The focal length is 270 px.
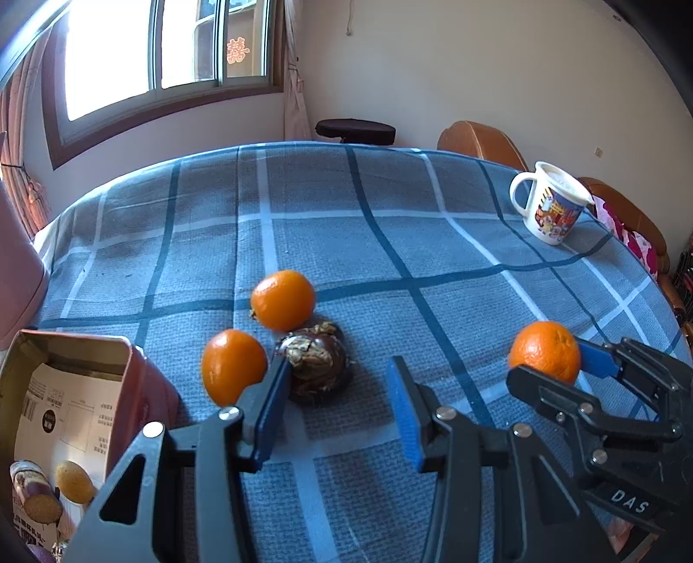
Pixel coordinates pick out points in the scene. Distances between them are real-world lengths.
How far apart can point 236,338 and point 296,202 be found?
18.0cm

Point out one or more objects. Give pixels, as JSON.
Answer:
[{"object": "open tin box", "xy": [72, 385]}]

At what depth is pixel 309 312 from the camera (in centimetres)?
16.1

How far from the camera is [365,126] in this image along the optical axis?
1.662 meters

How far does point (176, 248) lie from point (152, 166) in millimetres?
150

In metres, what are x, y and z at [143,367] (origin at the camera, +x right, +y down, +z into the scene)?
(-0.090, 0.033, 0.094)

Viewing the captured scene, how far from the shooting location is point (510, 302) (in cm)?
19.5

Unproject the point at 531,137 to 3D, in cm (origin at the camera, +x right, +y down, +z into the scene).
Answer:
(170.1, -140.6, 154.5)

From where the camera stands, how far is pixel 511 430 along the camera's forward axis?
2.44 inches

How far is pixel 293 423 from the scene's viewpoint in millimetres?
123

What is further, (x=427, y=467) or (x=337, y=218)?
(x=337, y=218)

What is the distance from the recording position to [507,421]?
0.124 m

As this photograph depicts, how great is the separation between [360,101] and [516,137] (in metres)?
1.421

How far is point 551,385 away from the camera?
8.7 centimetres

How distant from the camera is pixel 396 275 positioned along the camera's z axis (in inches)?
8.21

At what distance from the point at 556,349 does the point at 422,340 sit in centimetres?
8.8

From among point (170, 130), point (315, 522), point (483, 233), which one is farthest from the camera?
point (170, 130)

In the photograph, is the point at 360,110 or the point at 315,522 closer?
the point at 315,522
